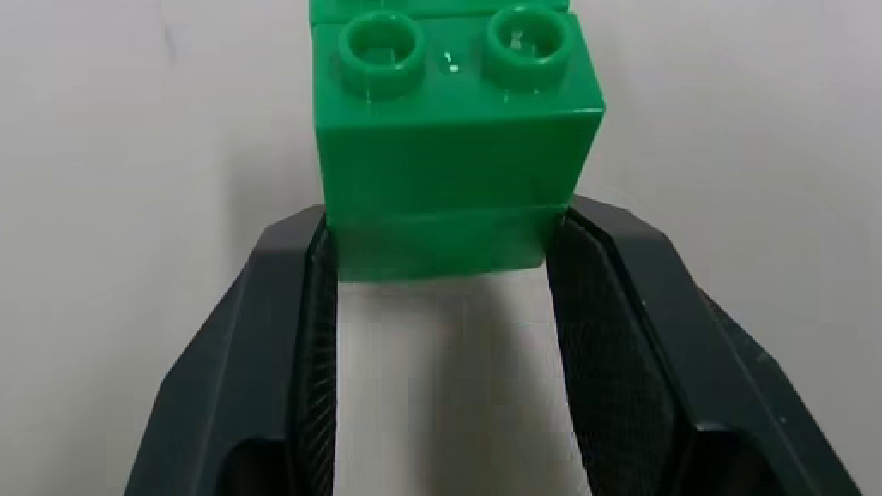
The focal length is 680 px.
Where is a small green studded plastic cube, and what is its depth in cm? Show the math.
Position in the image: (459, 107)
Edges: (315, 105), (597, 87)
Size in pixels = sqrt((597 - 315)**2 + (105 - 87)**2) = 283 px
Actual size ~ 3.3 cm
Depth = focal length * actual size / size in pixels = 680 * 3.3 / 283 = 7.9 cm
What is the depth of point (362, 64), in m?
0.076
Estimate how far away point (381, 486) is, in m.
0.101
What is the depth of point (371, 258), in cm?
10.1
